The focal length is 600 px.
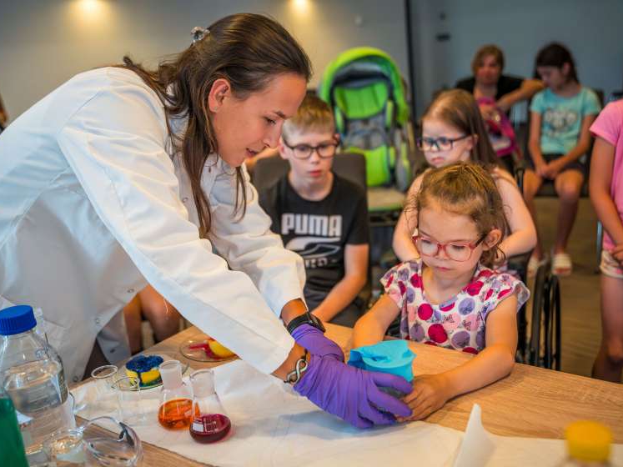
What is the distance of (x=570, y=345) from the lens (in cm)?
270

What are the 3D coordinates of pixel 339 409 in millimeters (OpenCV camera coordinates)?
(46, 296, 1008)

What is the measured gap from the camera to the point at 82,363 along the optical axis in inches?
52.2

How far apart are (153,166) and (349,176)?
149 cm

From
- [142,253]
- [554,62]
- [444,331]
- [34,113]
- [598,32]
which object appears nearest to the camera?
[142,253]

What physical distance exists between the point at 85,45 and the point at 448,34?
375cm

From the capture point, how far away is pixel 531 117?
3851mm

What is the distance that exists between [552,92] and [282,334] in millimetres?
3369

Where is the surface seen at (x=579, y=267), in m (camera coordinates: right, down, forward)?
(1.62, 0.20, 3.61)

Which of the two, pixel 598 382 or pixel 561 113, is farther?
pixel 561 113

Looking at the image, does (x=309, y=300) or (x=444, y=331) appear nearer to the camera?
(x=444, y=331)

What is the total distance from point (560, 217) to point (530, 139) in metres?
0.59

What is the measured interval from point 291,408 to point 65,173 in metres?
0.63

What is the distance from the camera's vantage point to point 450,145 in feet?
6.78

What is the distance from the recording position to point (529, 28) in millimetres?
6047

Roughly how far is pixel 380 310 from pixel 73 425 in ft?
2.39

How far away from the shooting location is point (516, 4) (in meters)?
6.02

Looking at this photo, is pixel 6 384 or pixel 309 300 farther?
pixel 309 300

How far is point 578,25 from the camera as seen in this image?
5.85 metres

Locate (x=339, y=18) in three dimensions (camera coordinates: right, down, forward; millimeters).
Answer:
(309, -2342, 6511)

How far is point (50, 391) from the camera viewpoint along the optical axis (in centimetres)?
102

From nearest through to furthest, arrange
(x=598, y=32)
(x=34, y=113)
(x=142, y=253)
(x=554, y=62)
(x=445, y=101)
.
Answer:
(x=142, y=253) → (x=34, y=113) → (x=445, y=101) → (x=554, y=62) → (x=598, y=32)

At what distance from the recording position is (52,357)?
106cm
